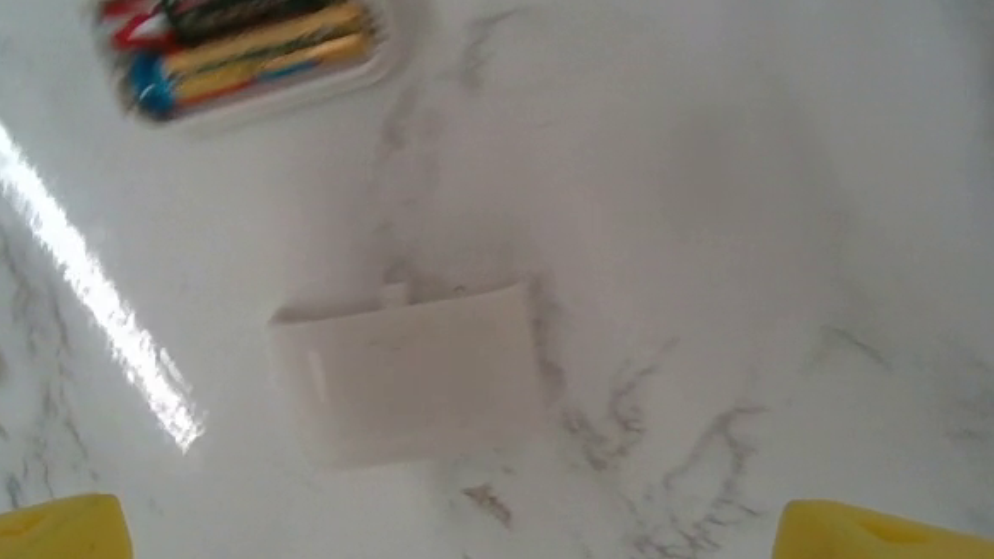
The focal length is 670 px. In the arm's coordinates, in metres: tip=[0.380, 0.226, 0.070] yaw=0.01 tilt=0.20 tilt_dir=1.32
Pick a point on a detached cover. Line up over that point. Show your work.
Detached cover: at (406, 368)
Spot straight below the gripper: (440, 375)
Error right in the image ≈ -0.008 m
Error up in the image ≈ 0.001 m
Image right, in the arm's axes = (cos(yaw), sin(yaw)) = (cos(0.01), sin(0.01)) = (1.000, 0.010)
Image up, in the arm's axes = (-sin(yaw), cos(yaw)) = (-0.010, 1.000)
Move = error right × image right + error up × image up = -0.008 × (1.000, 0.010) + 0.001 × (-0.010, 1.000) = (-0.008, 0.001) m
New position = tip + move = (0.380, 0.226) + (-0.008, 0.001) = (0.372, 0.227) m
Distance to move = √((-0.008)² + 0.001²) = 0.008 m
Already lined up (within 0.02 m)? 0.008 < 0.02, so yes
